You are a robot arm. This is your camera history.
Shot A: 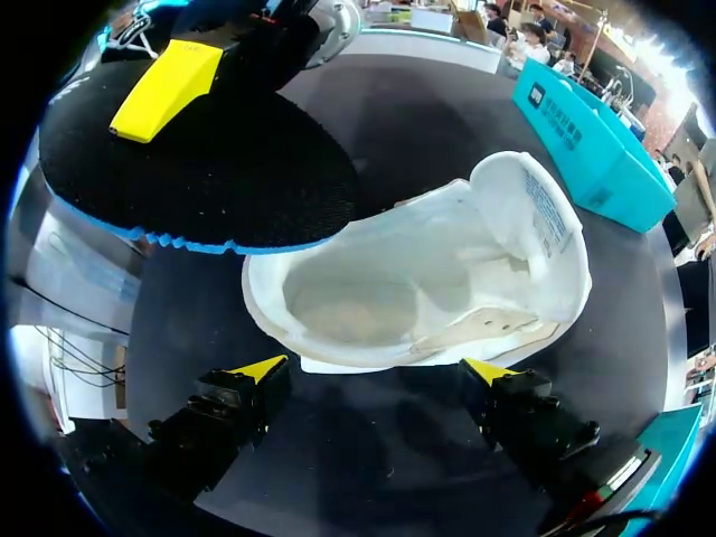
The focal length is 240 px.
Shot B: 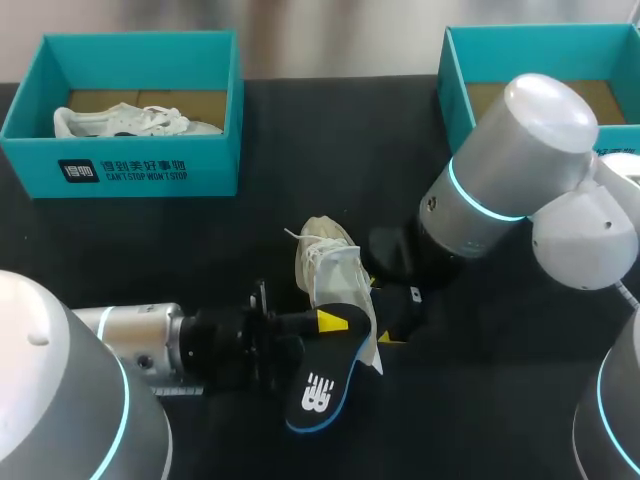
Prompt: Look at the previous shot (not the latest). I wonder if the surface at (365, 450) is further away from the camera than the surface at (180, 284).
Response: No

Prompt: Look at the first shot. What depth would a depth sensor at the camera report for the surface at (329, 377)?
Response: 18.3 cm

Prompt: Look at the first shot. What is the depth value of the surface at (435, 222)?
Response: 13.3 cm

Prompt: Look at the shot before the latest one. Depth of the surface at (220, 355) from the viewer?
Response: 18.5 cm

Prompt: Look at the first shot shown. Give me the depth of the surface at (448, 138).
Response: 30.0 cm

